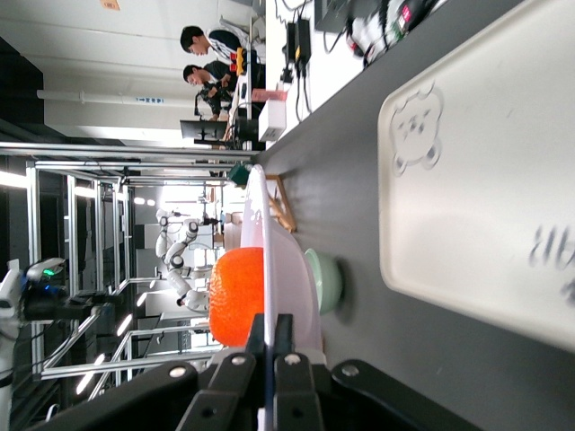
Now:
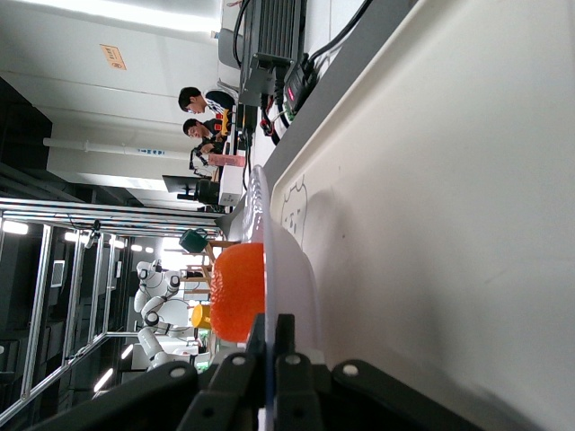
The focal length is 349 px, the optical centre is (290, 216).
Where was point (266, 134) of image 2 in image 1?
[358, 57]
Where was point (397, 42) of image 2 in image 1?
out of view
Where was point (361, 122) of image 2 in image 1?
[537, 21]
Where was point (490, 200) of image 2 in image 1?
out of view
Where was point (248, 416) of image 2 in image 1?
on the gripper
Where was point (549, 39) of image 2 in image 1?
out of view
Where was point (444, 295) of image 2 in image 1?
out of view
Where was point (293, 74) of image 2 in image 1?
out of view
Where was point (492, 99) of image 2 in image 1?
out of view
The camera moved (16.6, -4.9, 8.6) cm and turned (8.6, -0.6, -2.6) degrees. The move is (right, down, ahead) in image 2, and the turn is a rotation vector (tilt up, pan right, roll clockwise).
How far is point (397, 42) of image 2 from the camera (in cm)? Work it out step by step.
Same point in image 1: out of view, so can't triangulate
Depth by eye ≈ 15.6 cm
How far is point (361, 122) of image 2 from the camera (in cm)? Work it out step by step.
Same point in image 1: (537, 21)
Lens distortion: small
With the camera's turn undone = (537, 21) rotated by (-8.6, 0.6, 2.6) degrees = (533, 94)
Disparity in x = 533 − 361 = 172 px
Pixels from centre = 533 − 290 = 243 px
Depth = (focal length × move right − pixels from centre × move ahead) ÷ disparity = (349 × 16.6 − 243 × 8.6) ÷ 172 = (5793.4 − 2089.8) ÷ 172 = 3703.6 ÷ 172 = 21.5 cm
